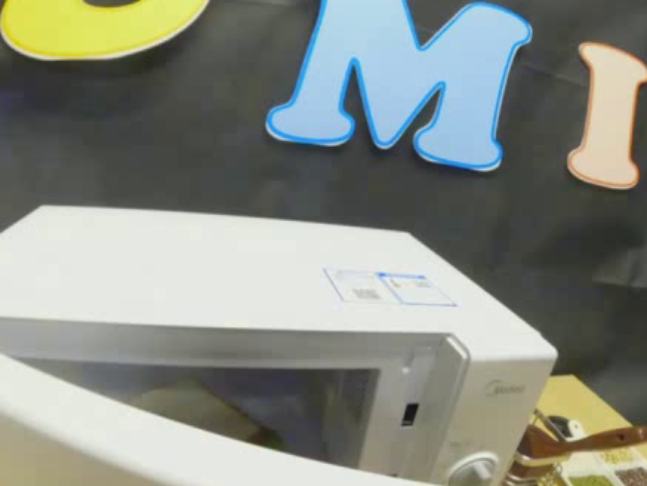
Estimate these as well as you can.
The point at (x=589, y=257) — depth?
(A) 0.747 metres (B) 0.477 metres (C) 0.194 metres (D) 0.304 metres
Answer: A
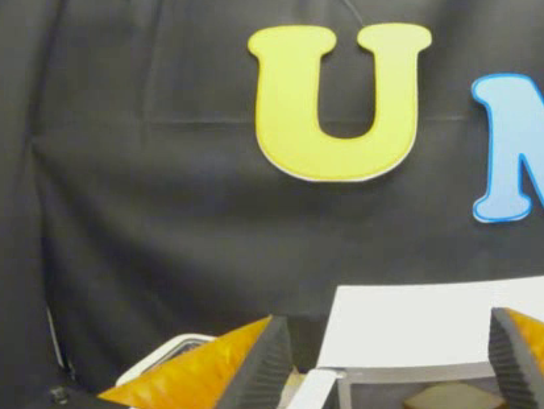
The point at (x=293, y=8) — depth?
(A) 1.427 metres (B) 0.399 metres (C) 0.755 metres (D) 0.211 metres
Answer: C
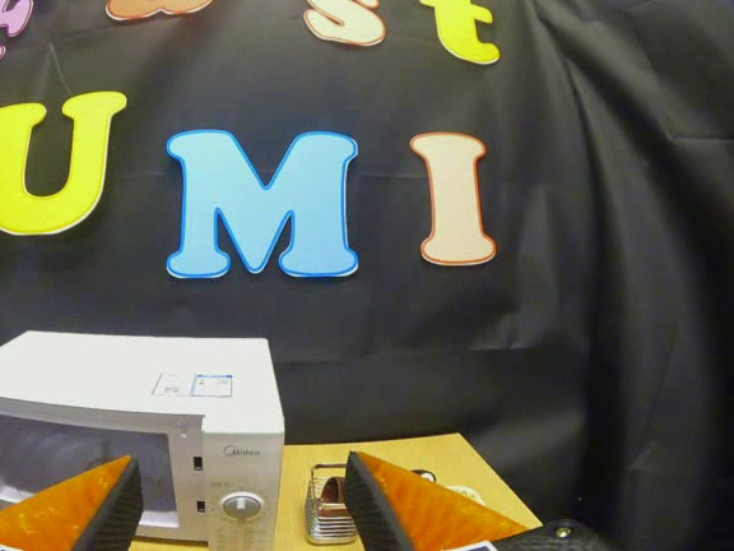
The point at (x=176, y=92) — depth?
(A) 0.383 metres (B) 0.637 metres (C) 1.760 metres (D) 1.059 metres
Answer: B
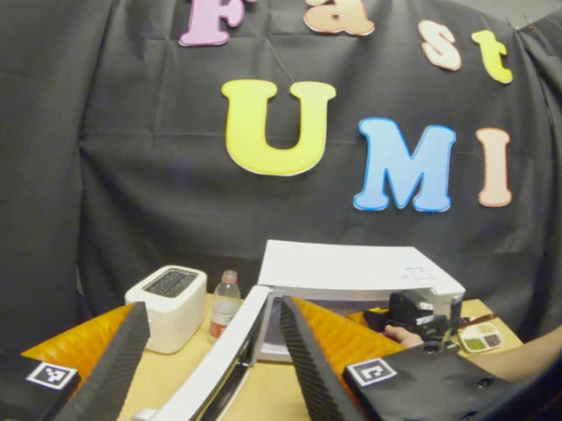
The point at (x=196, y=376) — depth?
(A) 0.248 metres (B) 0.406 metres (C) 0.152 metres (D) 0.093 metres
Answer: A
